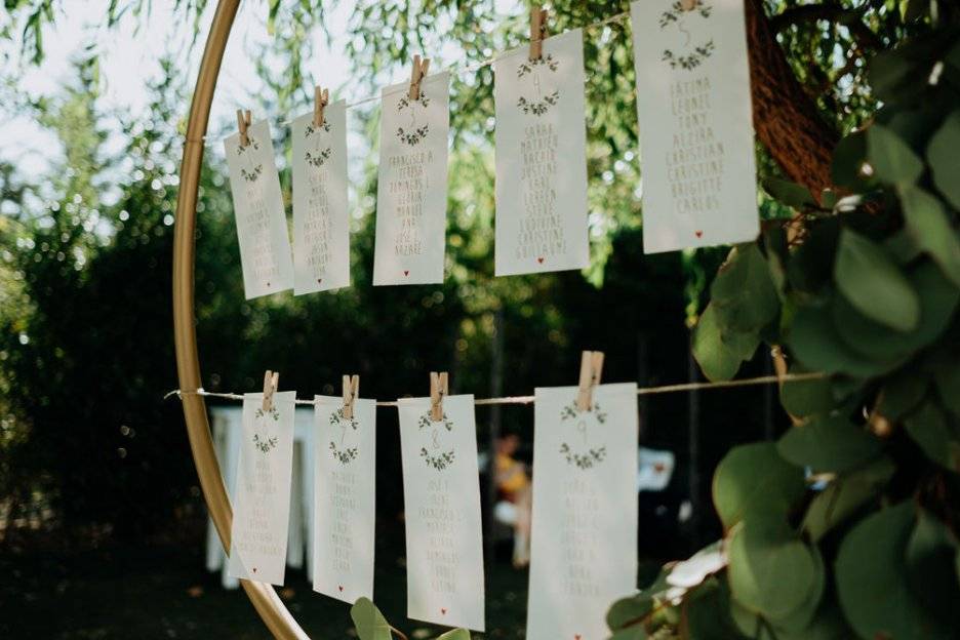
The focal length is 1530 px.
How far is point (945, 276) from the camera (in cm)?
102.7
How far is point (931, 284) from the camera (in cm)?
102.9
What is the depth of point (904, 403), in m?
1.074
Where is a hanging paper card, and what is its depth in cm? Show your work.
Pixel: (541, 158)
Edge pixels: (538, 271), (547, 39)
Apparent size = sqrt((547 - 538)**2 + (271 - 39)**2) = 232 px
Physical size ~ 20.9 cm
Depth = focal length * physical size / apparent size = 1530 * 20.9 / 232 = 137.8 cm
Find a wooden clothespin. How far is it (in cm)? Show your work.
Pixel: (589, 378)
Edge pixels: (582, 410), (595, 351)
Apparent size = sqrt((595 - 582)**2 + (410 - 351)**2) = 60 px
Physical size ~ 5.2 cm
Depth = focal length * physical size / apparent size = 1530 * 5.2 / 60 = 132.6 cm
